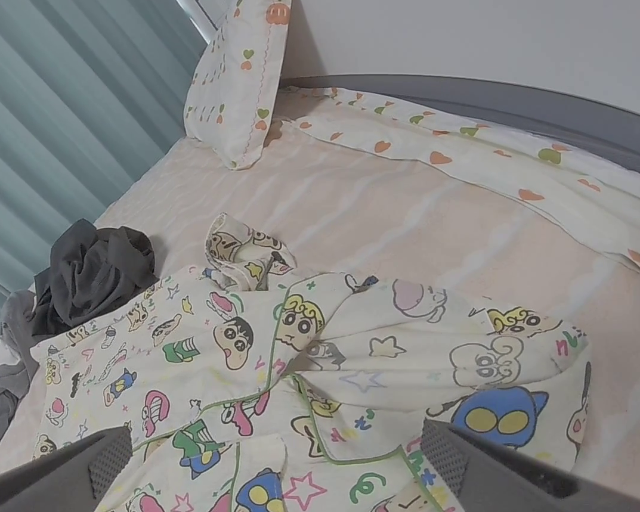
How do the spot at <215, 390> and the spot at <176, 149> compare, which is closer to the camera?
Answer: The spot at <215, 390>.
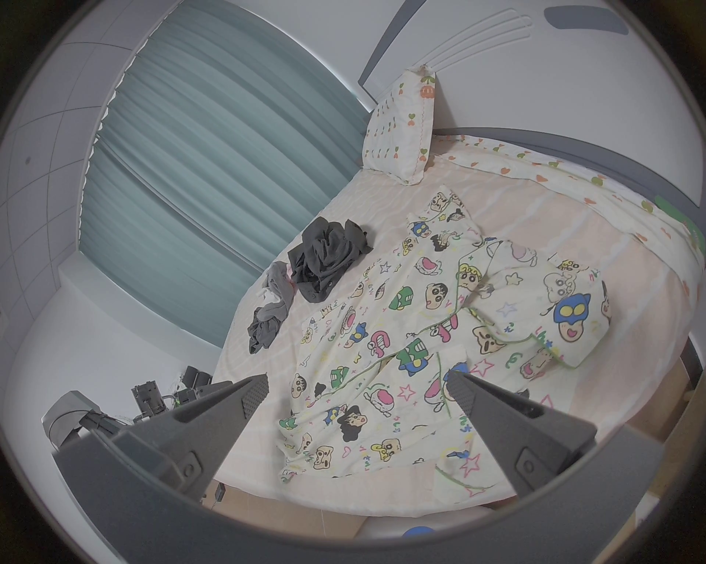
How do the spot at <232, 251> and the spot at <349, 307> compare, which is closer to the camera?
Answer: The spot at <349, 307>.
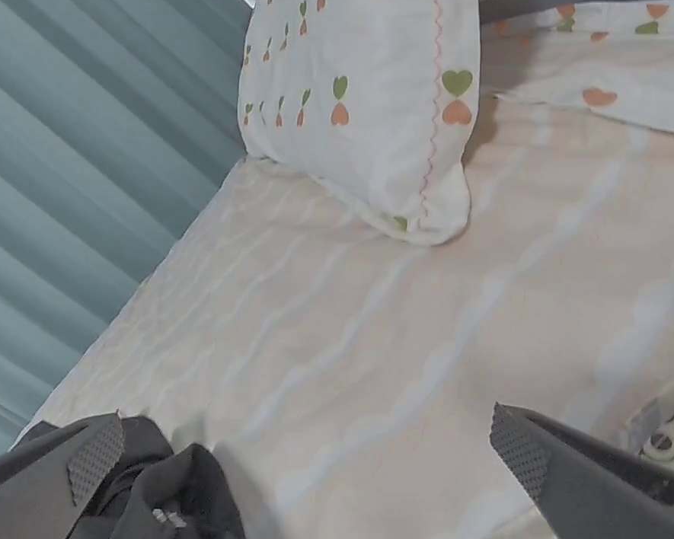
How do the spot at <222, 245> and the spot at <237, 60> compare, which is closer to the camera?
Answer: The spot at <222, 245>.
